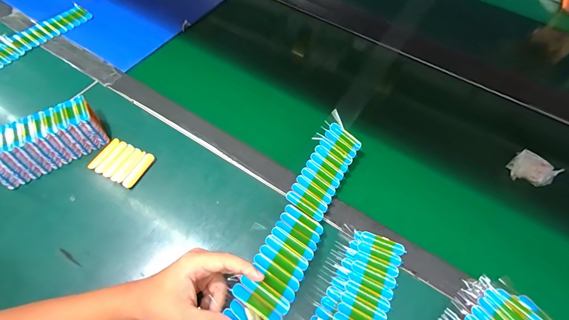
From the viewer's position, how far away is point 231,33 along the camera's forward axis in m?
0.753

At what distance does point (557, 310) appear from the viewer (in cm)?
50.8

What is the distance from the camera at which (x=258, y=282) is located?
0.317 metres

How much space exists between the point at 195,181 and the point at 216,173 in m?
0.035

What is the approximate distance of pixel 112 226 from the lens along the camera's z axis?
15.96 inches

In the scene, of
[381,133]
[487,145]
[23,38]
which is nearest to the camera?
[23,38]

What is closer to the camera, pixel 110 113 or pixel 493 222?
pixel 110 113

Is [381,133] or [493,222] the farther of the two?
[381,133]

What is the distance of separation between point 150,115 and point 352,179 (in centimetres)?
55.0

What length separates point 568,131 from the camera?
1.932 ft

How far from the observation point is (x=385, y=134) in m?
0.809

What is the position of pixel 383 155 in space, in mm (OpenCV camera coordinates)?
(282, -12, 805)

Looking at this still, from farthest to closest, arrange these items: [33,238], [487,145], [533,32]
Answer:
[533,32], [487,145], [33,238]

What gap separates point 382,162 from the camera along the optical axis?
803 mm

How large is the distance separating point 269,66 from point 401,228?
1.967 feet

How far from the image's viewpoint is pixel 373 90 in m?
0.804

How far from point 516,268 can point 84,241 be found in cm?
77.6

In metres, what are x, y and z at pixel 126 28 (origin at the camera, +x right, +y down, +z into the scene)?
(-0.406, -0.338, 0.729)

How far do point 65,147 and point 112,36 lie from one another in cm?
39.3

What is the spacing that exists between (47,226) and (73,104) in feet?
0.637

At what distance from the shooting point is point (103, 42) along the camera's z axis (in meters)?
0.693

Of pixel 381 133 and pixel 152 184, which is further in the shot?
pixel 381 133

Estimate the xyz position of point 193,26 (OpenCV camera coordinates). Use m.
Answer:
(-0.214, -0.315, 0.668)
